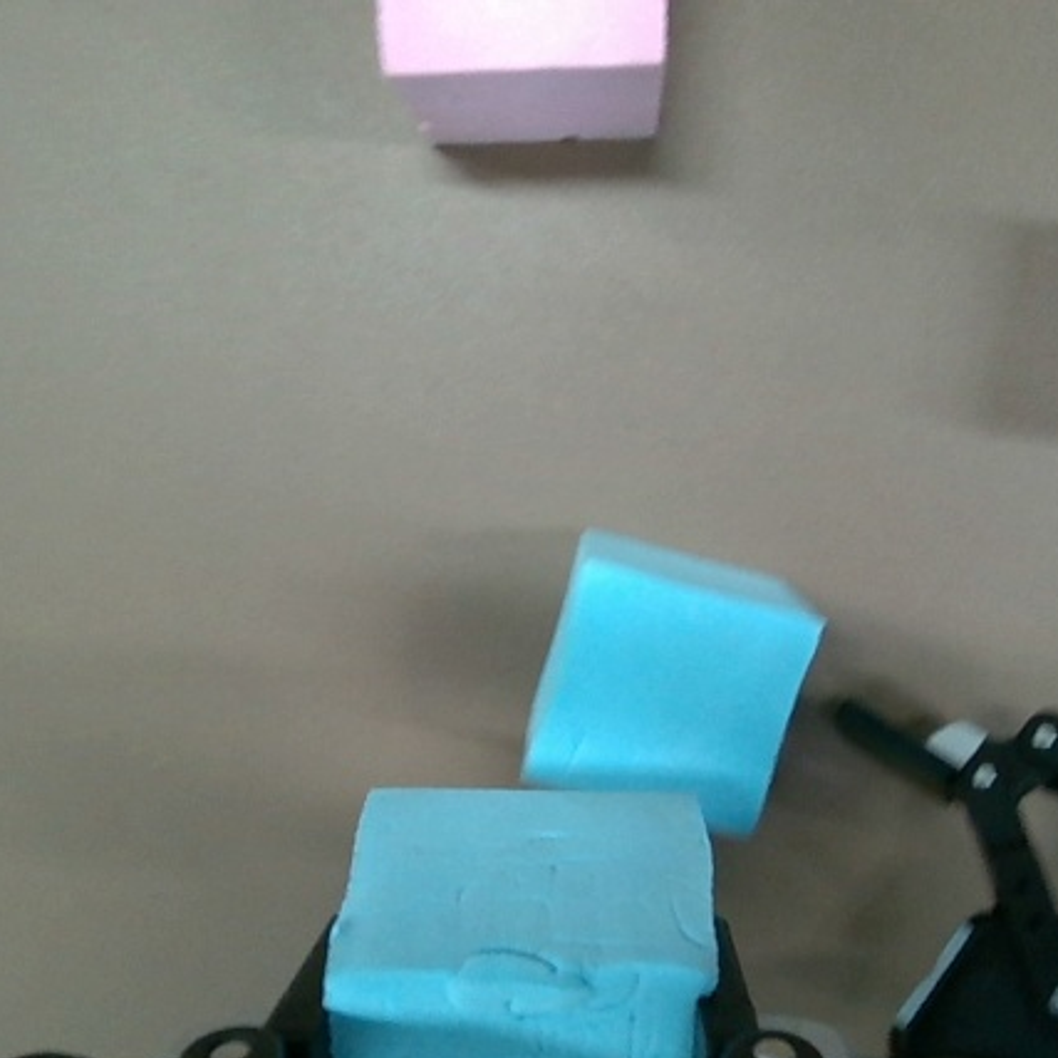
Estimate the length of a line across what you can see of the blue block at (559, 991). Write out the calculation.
True span ~ 5.1 cm
Endpoints: (325, 988), (707, 993)
Span in pixels = sqrt((707 - 325)**2 + (993 - 988)**2) = 382 px
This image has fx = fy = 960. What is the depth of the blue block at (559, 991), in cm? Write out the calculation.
Depth = focal length * true span / span in pixels = 960 * 5.1 / 382 = 12.8 cm
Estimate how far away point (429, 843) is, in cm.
16.0
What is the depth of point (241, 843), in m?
0.31
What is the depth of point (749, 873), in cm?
31.1
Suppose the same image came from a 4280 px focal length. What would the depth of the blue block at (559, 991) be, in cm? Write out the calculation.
Depth = focal length * true span / span in pixels = 4280 * 5.1 / 382 = 57.1 cm
